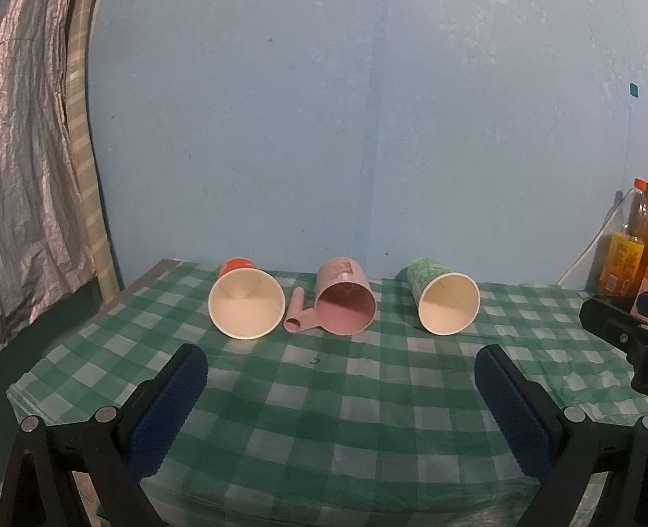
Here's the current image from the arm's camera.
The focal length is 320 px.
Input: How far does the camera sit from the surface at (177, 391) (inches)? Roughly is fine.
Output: about 3 inches
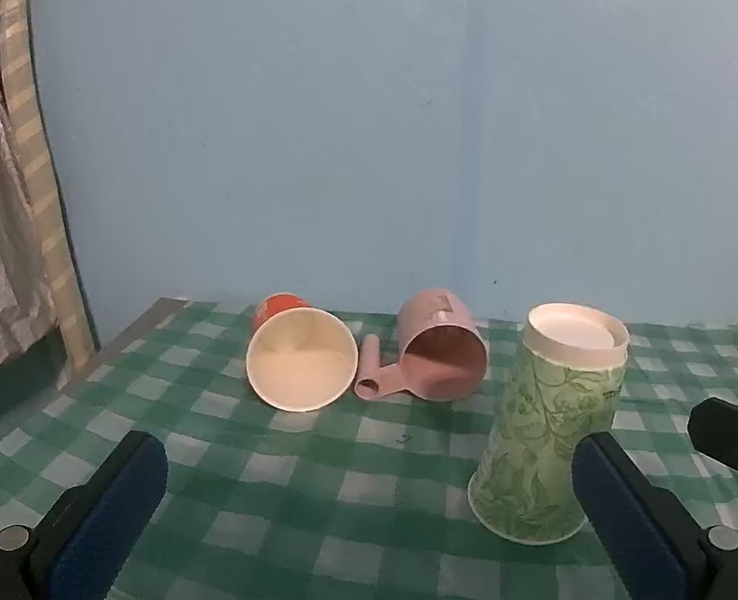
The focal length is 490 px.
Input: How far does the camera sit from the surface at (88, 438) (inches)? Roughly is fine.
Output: about 13 inches
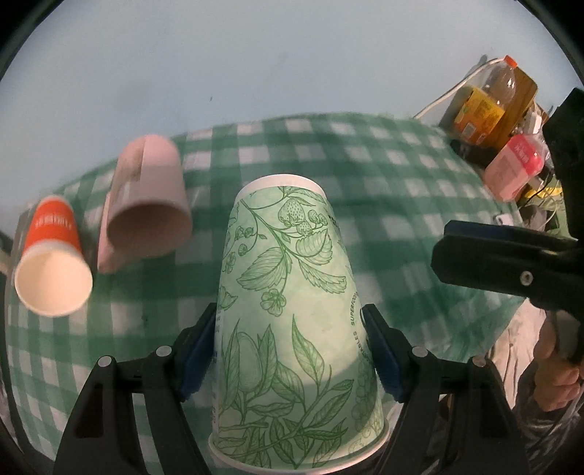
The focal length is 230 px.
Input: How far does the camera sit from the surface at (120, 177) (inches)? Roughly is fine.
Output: about 5 inches
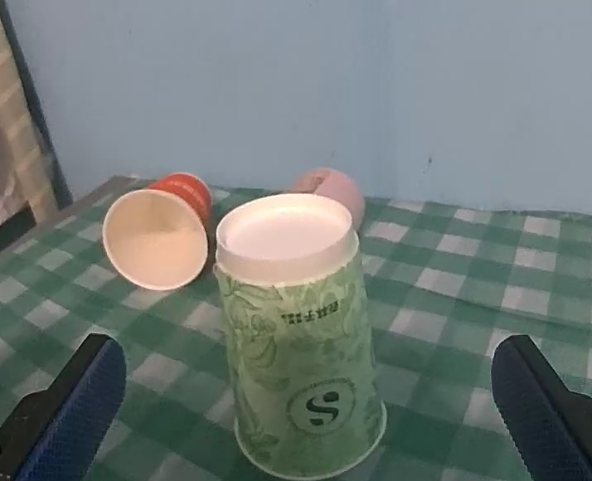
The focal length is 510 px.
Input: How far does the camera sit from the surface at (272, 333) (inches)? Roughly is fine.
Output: about 8 inches
